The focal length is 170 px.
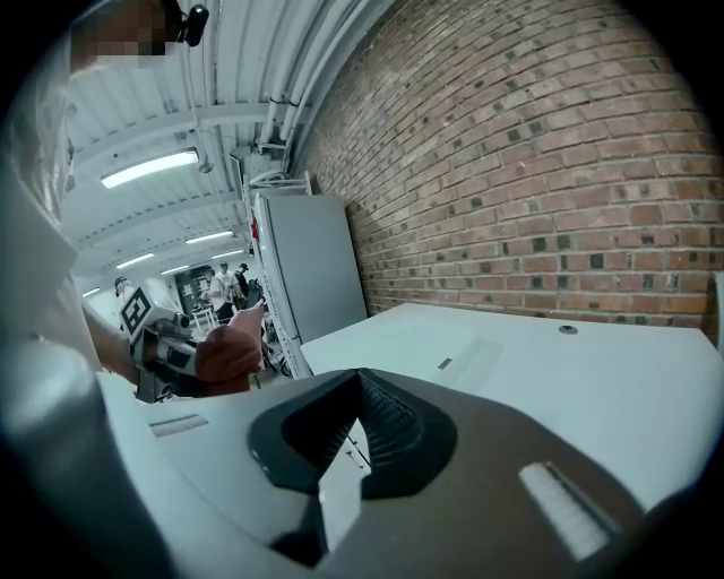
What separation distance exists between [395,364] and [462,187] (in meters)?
0.656

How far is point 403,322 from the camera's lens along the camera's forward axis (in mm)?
695

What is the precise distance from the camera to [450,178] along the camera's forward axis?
55.4cm

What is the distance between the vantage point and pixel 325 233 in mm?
1046

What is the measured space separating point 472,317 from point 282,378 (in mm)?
1918

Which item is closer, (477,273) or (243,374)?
(243,374)

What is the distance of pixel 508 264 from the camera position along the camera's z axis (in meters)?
0.470

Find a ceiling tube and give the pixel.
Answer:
[147, 169]

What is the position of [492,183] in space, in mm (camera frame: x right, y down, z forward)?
(443, -345, 437)

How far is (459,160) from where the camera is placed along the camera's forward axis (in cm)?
49.8

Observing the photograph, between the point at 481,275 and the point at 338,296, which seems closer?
the point at 481,275

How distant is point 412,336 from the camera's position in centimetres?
56.0

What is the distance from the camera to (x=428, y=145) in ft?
1.879

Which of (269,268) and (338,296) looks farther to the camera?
(338,296)

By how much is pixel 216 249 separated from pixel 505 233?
4.503 meters

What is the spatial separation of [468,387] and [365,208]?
1.055 metres

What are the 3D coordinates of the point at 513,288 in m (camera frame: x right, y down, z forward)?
(0.523, 0.009, 0.473)

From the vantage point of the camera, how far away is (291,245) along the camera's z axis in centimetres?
92.8
